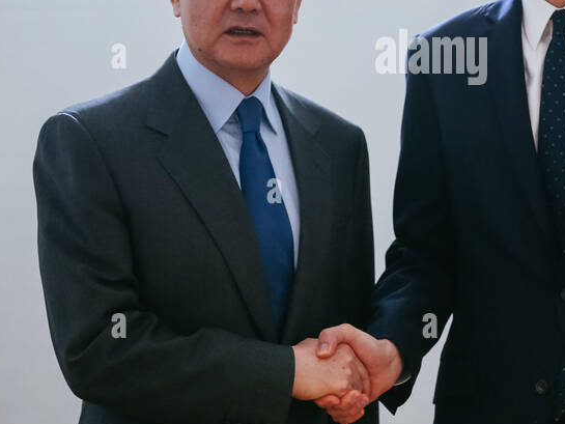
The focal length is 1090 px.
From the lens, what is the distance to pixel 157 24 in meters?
3.04

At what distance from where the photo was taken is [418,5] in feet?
9.90

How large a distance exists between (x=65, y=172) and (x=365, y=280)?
0.55 metres

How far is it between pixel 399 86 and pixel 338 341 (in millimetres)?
1411

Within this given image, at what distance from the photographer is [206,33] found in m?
1.82

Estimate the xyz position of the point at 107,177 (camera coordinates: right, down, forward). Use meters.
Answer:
(-0.27, -0.06, 1.77)

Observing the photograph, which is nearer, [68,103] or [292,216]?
[292,216]

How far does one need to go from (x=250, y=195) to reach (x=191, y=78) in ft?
0.74

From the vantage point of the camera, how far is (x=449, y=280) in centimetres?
193

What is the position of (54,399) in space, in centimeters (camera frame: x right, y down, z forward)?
(-61, 50, 313)

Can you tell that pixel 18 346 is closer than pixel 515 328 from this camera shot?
No

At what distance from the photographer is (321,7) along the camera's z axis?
3.02 m

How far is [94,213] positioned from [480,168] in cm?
62

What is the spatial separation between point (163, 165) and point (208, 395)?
366 mm

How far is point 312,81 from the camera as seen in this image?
10.0 feet

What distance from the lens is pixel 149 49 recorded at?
3.04m

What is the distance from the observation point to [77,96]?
3043mm

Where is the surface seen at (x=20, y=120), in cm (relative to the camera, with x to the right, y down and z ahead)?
(-70, -25, 304)

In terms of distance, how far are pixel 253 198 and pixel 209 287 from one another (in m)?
0.16

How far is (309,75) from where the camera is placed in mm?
3050

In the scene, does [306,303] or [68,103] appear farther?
[68,103]
